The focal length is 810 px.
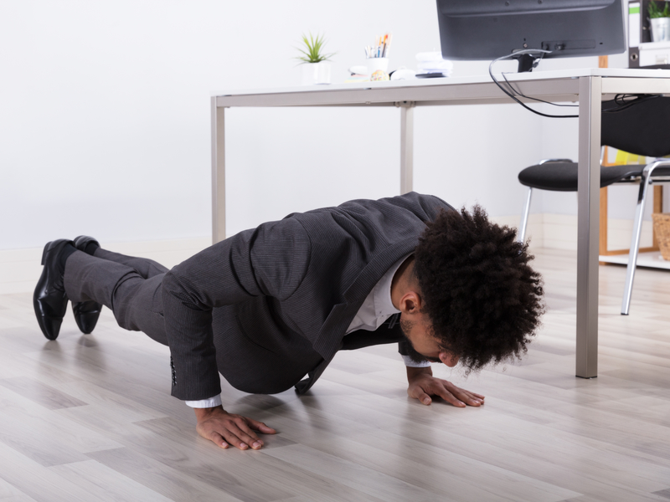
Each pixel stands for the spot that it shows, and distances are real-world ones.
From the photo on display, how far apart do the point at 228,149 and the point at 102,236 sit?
0.65m

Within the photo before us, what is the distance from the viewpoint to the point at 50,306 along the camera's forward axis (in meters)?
2.09

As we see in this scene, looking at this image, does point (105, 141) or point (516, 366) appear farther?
point (105, 141)

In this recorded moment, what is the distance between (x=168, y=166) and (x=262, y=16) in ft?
2.54

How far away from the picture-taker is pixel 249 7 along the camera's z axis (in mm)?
3428

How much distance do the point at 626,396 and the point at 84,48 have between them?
2.33 m

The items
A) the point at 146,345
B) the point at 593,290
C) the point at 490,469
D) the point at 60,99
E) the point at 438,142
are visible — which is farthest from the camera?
the point at 438,142

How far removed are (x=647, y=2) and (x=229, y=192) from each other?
194 centimetres

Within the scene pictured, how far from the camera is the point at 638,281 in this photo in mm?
3102

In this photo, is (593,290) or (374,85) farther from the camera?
(374,85)

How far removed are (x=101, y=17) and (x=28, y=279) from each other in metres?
1.02

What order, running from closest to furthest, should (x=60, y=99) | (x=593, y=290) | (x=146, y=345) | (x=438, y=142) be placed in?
(x=593, y=290), (x=146, y=345), (x=60, y=99), (x=438, y=142)

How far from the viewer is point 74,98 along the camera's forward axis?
3.04 m

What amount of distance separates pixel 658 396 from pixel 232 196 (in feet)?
7.22

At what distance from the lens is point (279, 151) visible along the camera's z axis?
3.56 metres

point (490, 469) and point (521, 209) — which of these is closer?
point (490, 469)

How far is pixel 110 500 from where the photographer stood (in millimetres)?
1098

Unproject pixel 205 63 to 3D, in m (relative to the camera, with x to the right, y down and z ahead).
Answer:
(-0.53, -0.77, 3.34)

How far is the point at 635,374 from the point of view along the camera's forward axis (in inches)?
70.2

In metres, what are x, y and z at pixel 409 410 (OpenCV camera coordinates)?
(0.14, 0.30, 1.53)

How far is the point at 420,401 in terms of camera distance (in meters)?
1.57

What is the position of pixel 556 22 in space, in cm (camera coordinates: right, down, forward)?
(55, -56, 200)

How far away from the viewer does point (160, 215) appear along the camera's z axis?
3283mm
